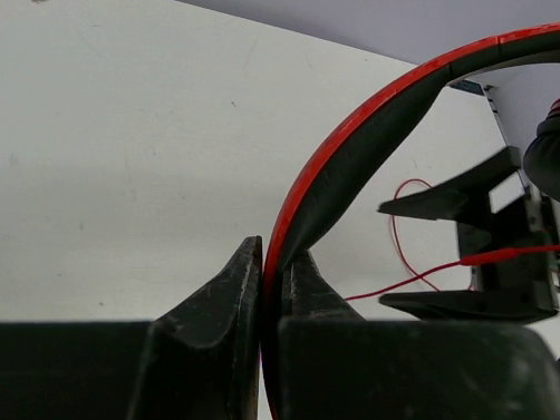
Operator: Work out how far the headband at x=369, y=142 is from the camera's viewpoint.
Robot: Around 11.9 centimeters.
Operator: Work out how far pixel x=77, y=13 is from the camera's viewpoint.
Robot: Around 54.7 centimeters.
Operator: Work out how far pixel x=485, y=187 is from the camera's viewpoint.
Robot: Around 35.0 centimeters.
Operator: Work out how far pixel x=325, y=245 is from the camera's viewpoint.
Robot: Around 57.2 centimeters.
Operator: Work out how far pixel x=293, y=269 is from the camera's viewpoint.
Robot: Around 11.2 centimeters.
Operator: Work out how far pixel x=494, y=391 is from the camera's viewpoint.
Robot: Around 3.0 centimeters.
